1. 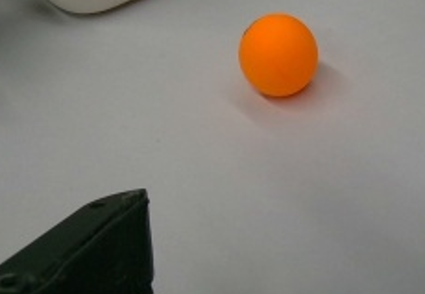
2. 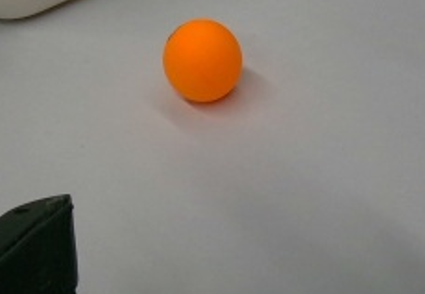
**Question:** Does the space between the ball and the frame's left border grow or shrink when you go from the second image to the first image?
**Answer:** Grow.

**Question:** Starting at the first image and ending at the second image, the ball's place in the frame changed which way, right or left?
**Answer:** Left.

